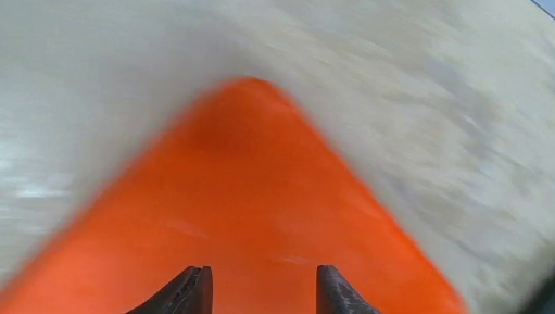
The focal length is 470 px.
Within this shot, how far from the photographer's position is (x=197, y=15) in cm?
25.0

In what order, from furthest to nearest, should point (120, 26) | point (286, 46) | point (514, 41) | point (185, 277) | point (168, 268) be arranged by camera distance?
point (514, 41) > point (286, 46) > point (120, 26) > point (168, 268) > point (185, 277)

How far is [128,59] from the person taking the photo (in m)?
0.24

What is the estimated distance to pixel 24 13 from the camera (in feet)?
0.73

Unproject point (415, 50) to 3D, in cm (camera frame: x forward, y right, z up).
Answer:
(30.0, 8.8, 6.7)

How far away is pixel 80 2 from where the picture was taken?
0.755 ft

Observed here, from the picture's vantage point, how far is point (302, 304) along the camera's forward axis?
0.744 feet

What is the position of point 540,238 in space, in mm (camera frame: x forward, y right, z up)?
(352, 204, -63)

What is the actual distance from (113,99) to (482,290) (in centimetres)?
28.3

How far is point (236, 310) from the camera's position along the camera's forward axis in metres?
0.22

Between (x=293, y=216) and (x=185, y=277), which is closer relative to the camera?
(x=185, y=277)

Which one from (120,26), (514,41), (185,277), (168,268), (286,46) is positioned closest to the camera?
(185,277)

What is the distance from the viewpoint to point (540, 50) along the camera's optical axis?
0.34 metres

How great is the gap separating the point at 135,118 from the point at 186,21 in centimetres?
5.7

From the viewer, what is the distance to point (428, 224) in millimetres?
312

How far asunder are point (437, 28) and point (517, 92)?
0.08 m

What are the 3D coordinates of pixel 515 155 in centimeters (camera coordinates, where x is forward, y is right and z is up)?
(33.7, 17.4, 0.1)

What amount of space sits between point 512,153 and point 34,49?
0.31 metres

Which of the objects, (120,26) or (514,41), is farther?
(514,41)

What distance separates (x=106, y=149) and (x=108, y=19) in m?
0.06

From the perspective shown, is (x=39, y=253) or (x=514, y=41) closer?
(x=39, y=253)

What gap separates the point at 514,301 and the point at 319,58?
0.24 metres

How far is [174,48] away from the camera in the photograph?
0.809ft
